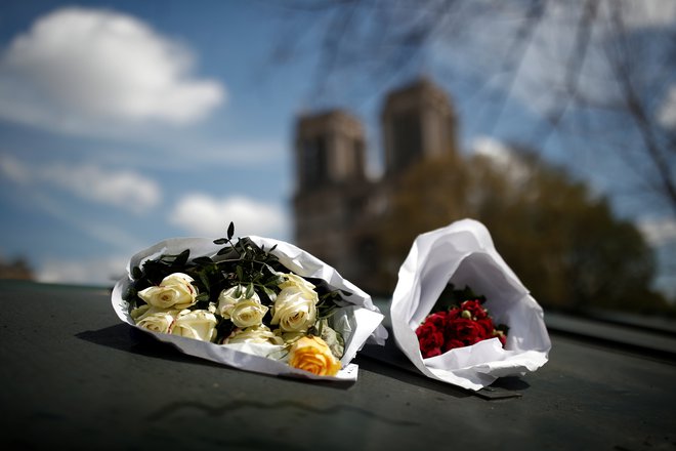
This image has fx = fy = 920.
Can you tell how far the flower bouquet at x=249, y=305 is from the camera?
Estimated at 37.4 inches.
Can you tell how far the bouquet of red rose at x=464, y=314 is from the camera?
Estimated at 43.4 inches.
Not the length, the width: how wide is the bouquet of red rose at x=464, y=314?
I'd say 7.9 inches.
